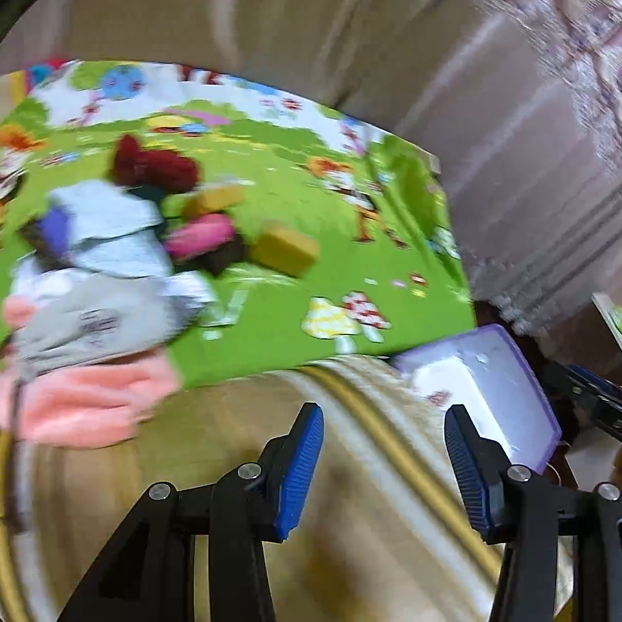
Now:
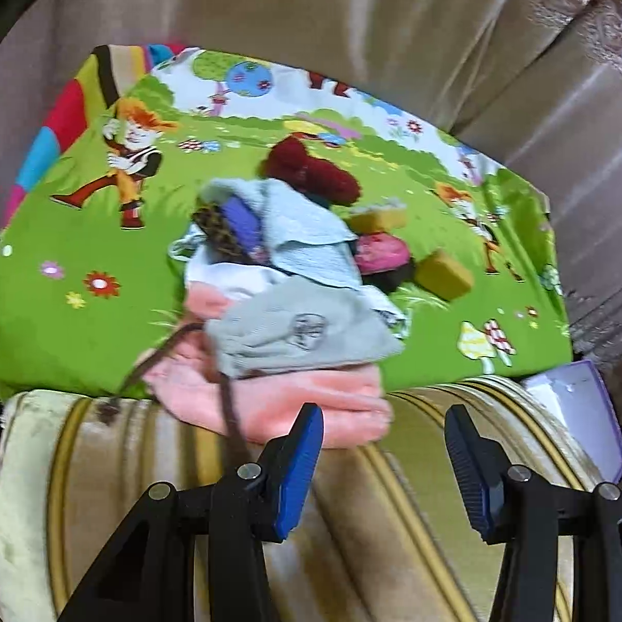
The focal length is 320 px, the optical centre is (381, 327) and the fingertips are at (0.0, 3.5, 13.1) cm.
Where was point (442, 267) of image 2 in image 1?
[275, 240]
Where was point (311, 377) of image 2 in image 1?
[70, 375]
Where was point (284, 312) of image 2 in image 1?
[78, 312]
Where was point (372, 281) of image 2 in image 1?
[198, 266]
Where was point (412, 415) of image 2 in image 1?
[189, 411]
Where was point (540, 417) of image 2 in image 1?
[385, 402]
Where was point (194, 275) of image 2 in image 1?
[19, 289]
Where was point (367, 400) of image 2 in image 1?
[121, 395]
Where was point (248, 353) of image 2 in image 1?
[39, 356]
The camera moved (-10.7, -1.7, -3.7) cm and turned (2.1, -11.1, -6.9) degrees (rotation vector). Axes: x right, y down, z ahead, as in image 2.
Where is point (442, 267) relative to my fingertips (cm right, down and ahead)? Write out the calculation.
In image 1: (275, 240)
Lens distortion: too large to triangulate
Estimated depth ≈ 35.3 cm
Right of the camera ≈ 6.9 cm
Down from the camera ≈ -6.8 cm
Offset = (right, down, depth) − fingertips = (6.9, -6.8, 35.3) − (0.0, 3.5, 13.1) = (6.9, -10.3, 22.2) cm
Is that point where the fingertips would close? no
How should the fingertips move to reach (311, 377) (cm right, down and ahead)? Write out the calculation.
In image 1: (70, 375)
Lens distortion: too large to triangulate
Estimated depth ≈ 17.6 cm
Right of the camera ≈ -3.9 cm
Down from the camera ≈ 2.9 cm
Offset = (right, down, depth) − fingertips = (-3.9, 2.9, 17.6) − (0.0, 3.5, 13.1) = (-3.9, -0.6, 4.5) cm
Is that point where the fingertips would close? no
